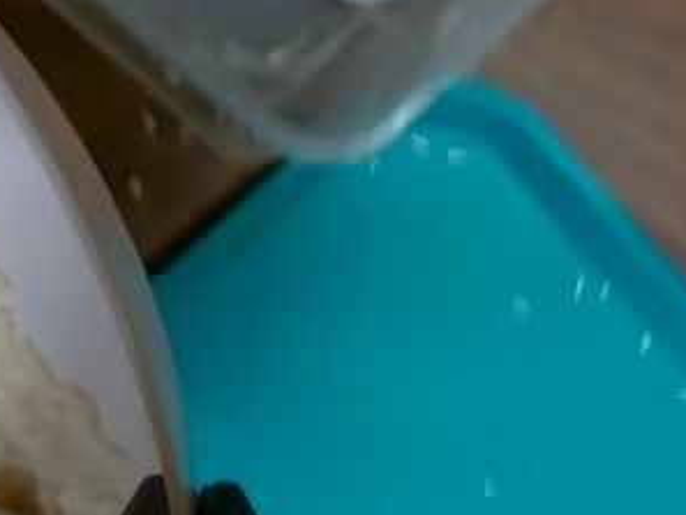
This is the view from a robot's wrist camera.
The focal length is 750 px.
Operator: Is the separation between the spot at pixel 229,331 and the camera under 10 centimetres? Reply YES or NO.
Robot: NO.
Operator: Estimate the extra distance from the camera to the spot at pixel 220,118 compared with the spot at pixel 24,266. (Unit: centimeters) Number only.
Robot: 15.5
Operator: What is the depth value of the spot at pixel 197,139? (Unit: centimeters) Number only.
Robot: 25.9
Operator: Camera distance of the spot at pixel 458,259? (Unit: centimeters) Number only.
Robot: 27.7
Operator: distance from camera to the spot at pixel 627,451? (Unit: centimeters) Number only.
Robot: 29.5
